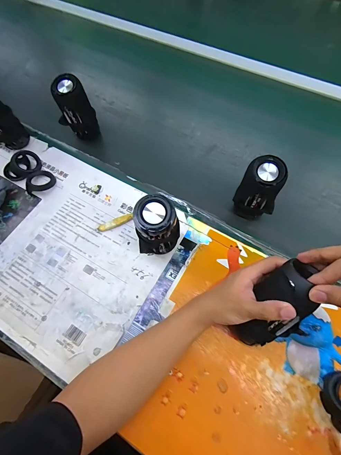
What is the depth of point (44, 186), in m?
0.55
